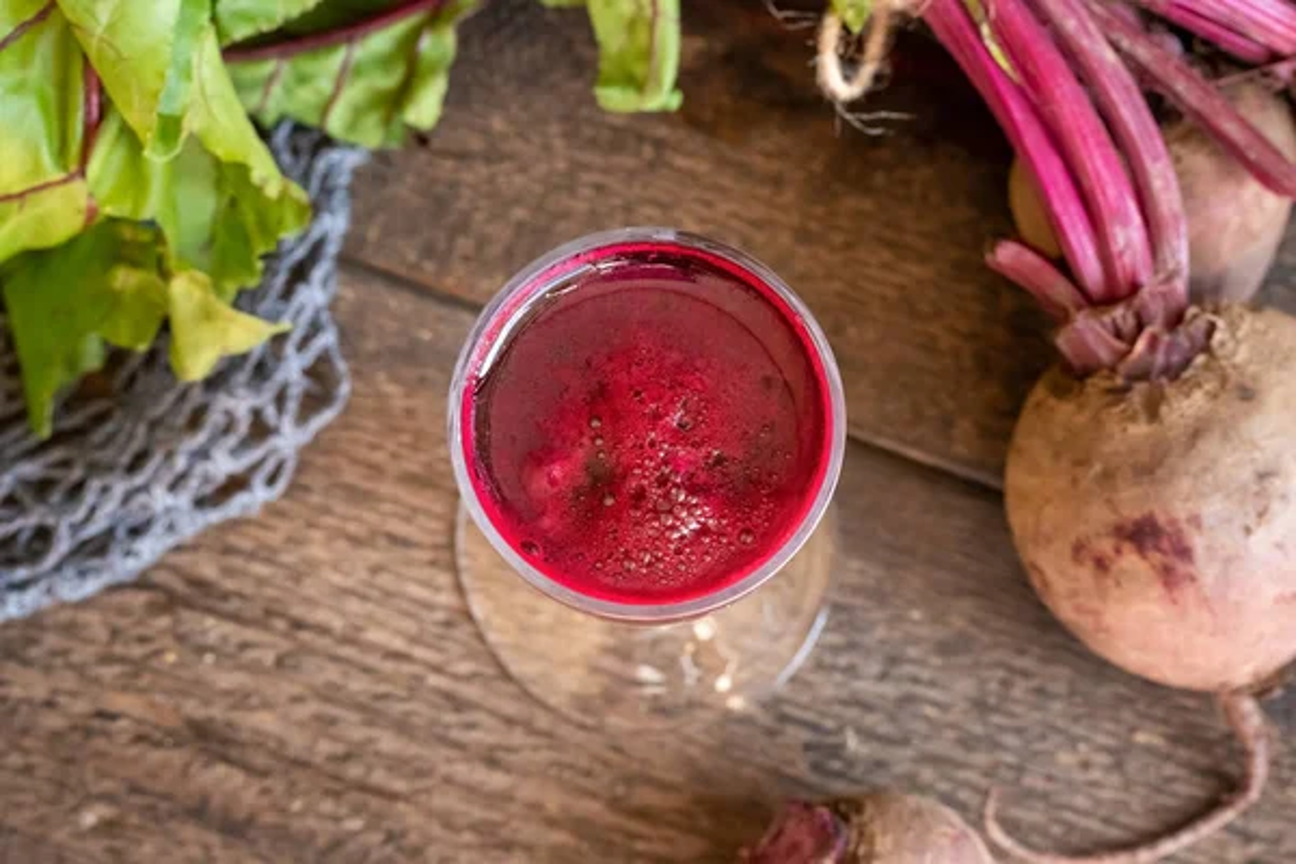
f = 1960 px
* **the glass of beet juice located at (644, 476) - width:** 6.9 centimetres
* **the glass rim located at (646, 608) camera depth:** 34.7 centimetres
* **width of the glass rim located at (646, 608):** 7.0 centimetres
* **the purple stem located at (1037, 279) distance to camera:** 40.2 centimetres
